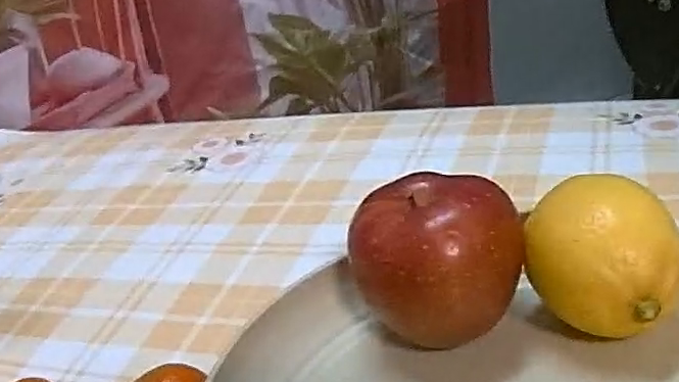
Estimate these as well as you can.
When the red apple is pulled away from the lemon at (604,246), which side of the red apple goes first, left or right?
left
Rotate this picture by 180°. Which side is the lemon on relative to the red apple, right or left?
left
